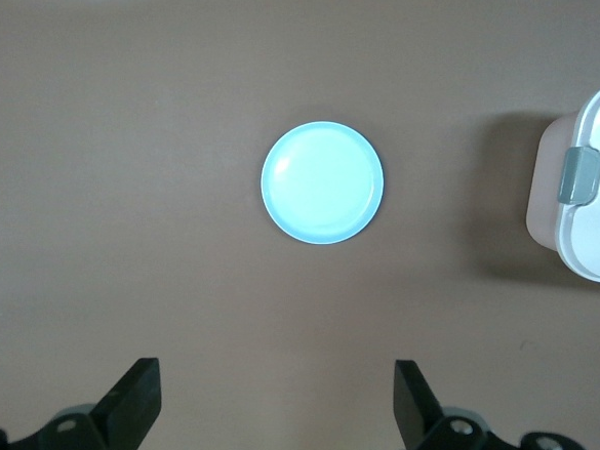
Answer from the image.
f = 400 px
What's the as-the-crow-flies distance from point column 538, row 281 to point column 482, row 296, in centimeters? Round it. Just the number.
9
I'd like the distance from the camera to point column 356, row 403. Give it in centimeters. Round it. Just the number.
66
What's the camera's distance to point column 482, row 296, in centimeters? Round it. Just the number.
62
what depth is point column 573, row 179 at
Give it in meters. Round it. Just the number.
0.45
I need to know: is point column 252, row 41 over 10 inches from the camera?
Yes.
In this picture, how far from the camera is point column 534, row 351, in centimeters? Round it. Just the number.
63
